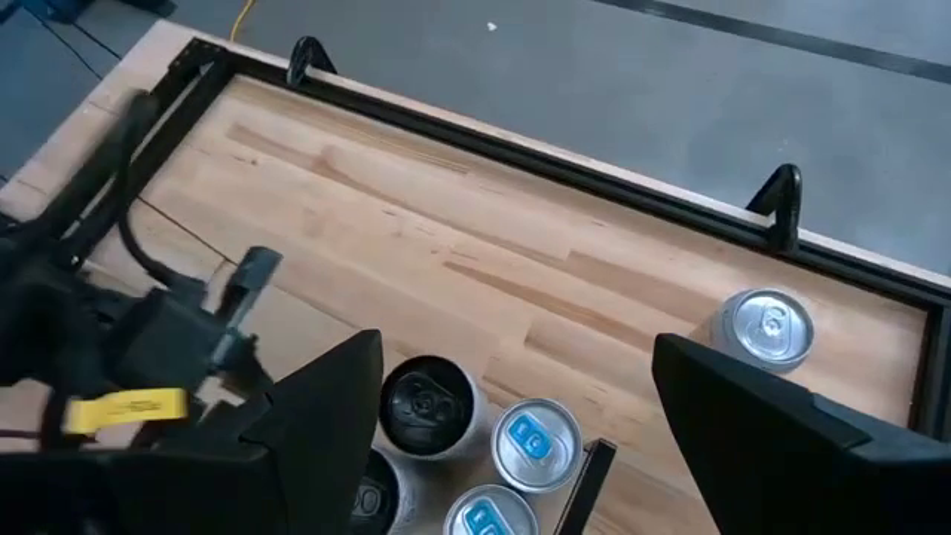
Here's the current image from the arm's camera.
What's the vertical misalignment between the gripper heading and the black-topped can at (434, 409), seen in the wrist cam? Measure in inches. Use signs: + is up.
-4.4
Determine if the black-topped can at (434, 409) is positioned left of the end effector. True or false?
true
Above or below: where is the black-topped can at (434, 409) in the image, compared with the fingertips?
below
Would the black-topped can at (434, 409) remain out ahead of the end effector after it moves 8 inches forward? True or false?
false
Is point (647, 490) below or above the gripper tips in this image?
below
